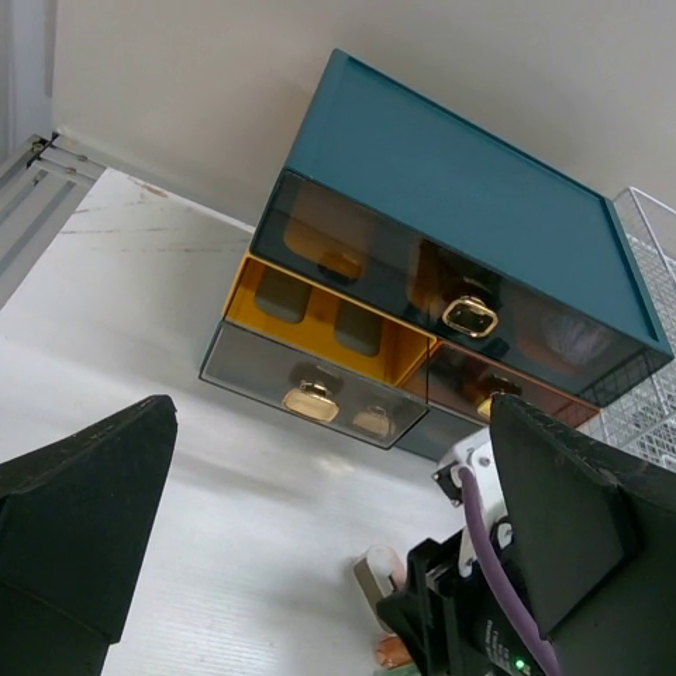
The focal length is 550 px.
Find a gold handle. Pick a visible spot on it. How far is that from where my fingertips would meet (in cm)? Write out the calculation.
Where the fingertips would meet: pixel (328, 406), depth ≈ 14.9 cm
Gold handle: pixel (310, 400), depth ≈ 38.2 cm
Ahead = object depth − fingertip depth = 38.2 − 14.9 = 23.3 cm
Right of the fingertips ≈ -2.2 cm
Down from the fingertips ≈ 2.2 cm
Total distance = √(ahead² + right² + down²) = √(23.3² + (-2.2)² + 2.2²) = 23.5 cm
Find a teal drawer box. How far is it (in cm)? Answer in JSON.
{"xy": [400, 207], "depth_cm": 38.1}
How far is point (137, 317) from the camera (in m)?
0.514
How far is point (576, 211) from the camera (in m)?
0.522
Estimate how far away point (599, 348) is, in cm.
42.5
